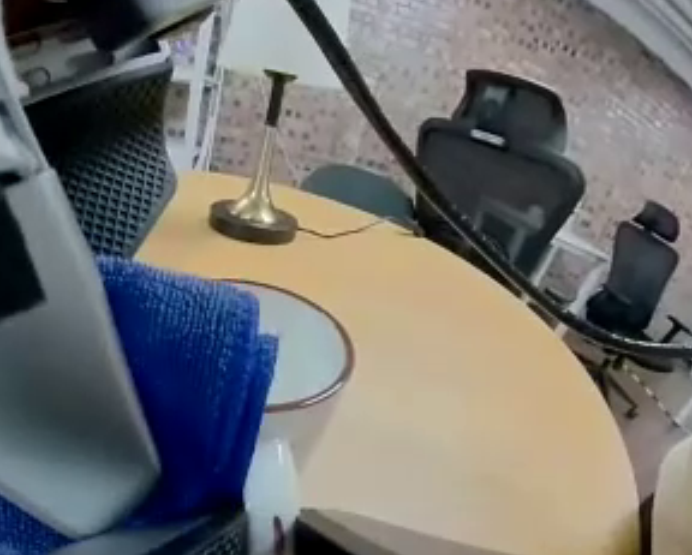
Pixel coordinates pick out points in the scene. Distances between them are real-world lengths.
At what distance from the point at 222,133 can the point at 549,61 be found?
224.5 cm

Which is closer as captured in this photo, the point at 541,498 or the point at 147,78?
the point at 147,78

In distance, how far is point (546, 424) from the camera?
0.298 metres

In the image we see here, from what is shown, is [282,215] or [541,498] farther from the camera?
[282,215]

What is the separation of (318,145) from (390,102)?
52.7 cm

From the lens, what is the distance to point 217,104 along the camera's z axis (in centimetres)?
203.5

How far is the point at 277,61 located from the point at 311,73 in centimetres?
3.8

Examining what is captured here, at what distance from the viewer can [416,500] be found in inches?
7.39

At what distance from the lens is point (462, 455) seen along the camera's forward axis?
0.767 feet

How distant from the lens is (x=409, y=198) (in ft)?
4.146

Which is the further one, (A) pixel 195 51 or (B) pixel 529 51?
(B) pixel 529 51

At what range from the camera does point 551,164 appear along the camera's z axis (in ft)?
2.803

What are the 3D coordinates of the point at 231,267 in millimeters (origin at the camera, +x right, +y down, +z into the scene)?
(-122, -13, 382)

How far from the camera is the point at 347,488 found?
0.593 feet

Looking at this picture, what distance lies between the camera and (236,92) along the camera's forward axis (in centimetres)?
205.6

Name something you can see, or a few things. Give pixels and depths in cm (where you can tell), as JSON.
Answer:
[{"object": "round yellow table", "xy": [500, 433], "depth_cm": 26.8}, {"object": "cloth", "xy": [191, 371]}, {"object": "pale mug", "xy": [308, 366]}]

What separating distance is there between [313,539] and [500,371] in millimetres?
335

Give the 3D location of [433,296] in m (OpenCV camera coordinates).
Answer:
(0.115, 0.024, 0.484)
